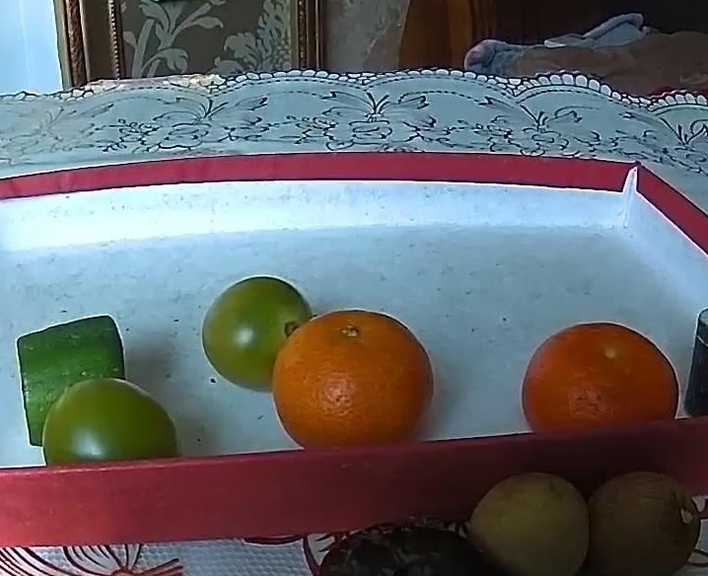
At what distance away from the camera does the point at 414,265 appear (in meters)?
0.297

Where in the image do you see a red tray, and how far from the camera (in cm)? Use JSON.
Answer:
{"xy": [316, 485], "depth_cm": 15.7}

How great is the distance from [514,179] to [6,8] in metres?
0.689

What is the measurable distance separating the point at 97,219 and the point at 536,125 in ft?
1.088

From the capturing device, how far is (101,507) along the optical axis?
0.153 m

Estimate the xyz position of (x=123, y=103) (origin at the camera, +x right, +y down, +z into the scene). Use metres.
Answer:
(-0.175, -0.148, 0.545)

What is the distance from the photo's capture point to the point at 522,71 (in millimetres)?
1084

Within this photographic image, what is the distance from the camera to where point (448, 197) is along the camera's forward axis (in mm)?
331

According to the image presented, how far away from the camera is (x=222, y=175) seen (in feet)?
1.035

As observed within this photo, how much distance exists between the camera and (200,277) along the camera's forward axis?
11.27 inches

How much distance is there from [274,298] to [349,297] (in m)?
0.065

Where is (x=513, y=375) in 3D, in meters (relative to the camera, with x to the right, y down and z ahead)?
(0.052, 0.027, 0.235)

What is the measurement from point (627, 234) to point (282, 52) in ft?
2.575

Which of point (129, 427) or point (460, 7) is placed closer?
point (129, 427)

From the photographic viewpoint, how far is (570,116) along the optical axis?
55.0cm

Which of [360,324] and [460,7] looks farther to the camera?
[460,7]

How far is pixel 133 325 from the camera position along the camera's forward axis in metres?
0.256

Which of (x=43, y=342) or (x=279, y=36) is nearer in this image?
(x=43, y=342)
